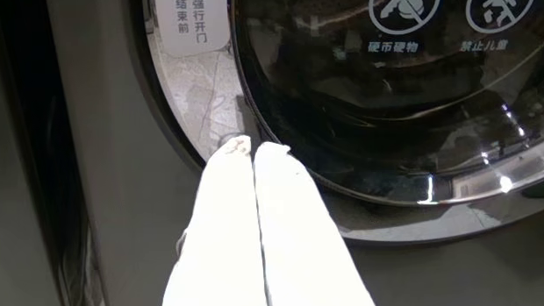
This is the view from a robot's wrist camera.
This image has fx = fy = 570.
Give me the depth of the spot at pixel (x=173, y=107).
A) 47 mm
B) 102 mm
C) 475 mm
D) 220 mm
C
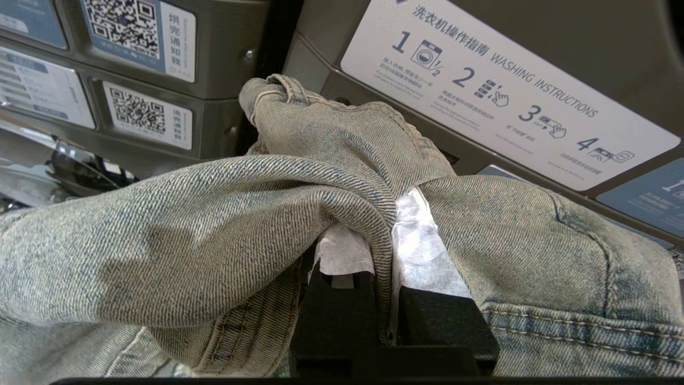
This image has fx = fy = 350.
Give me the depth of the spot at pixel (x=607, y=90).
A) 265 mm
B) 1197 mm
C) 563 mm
A
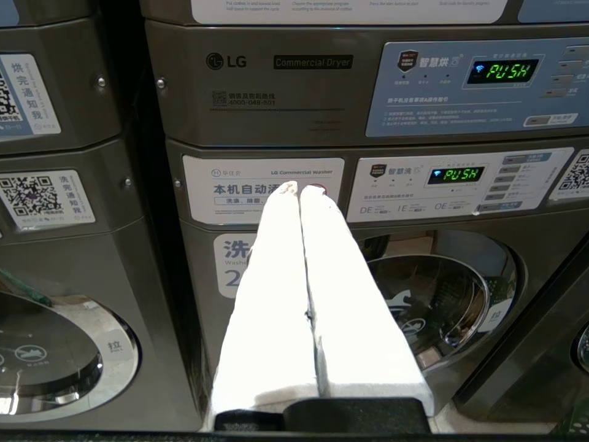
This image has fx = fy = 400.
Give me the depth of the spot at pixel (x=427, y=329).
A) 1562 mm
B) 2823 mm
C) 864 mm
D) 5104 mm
C
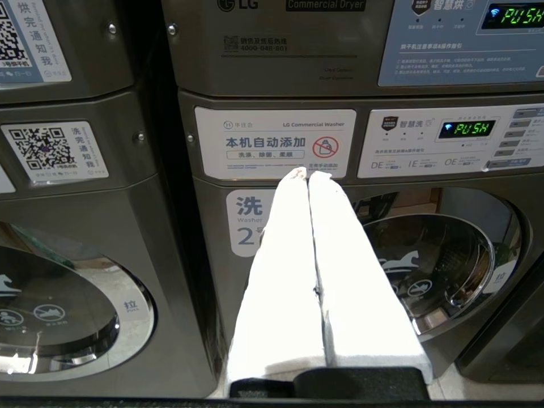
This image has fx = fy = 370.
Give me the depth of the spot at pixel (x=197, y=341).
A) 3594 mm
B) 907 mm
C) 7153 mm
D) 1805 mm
B
